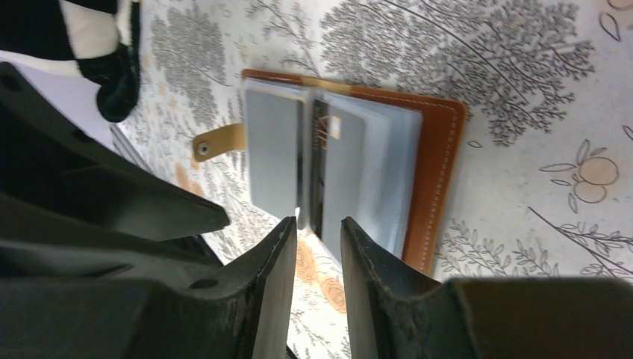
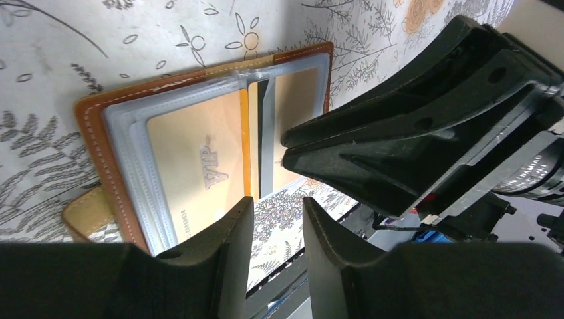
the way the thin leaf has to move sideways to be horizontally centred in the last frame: right.
